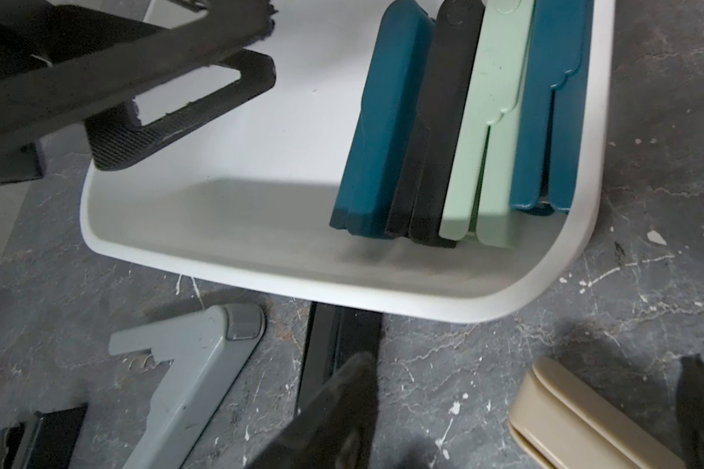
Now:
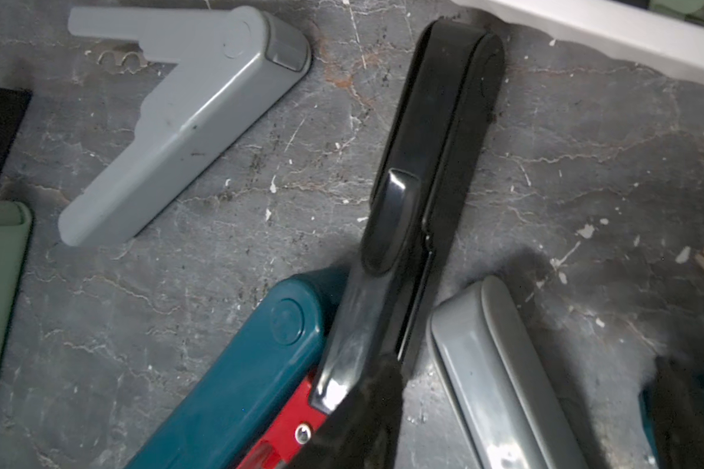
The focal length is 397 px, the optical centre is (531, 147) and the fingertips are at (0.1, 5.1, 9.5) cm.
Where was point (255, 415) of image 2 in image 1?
out of view
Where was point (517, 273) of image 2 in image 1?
[415, 460]
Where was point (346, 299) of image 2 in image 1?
out of view
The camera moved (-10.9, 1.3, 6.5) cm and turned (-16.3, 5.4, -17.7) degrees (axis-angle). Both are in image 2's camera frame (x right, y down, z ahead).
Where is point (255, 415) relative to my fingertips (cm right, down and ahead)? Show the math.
Same point in image 1: out of view, so can't triangulate
Depth ≈ 15.2 cm
Right of the camera ≈ -10.5 cm
Down from the camera ≈ 9.6 cm
Offset = (right, down, depth) - fingertips = (-10.5, 9.6, 15.2) - (0.1, 5.1, 9.5) = (-10.6, 4.5, 5.7) cm
If I closed now, would that point be between the fingertips? no
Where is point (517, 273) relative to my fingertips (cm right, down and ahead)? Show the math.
Same point in image 1: (415, 460)
Lens distortion: small
Without the rotation = (415, 460) rotated by (16.3, -5.4, 17.7) degrees = (329, 269)
Parallax in x = 329 - 517 = -188 px
Pixels from centre = 329 - 531 = -202 px
Depth = (focal length × move right - pixels from centre × move ahead) / parallax = (397 × (-10.9) - (-202) × 6.5) / (-188) = (-4327.3 - (-1313)) / (-188) = -3014.3 / (-188) = 16.0 cm
Right of the camera ≈ -0.6 cm
Down from the camera ≈ 4.8 cm
Offset = (right, down, depth) - fingertips = (-0.6, 4.8, 16.0) - (0.1, 5.1, 9.5) = (-0.7, -0.3, 6.5) cm
If I closed now, would that point be between the fingertips? no
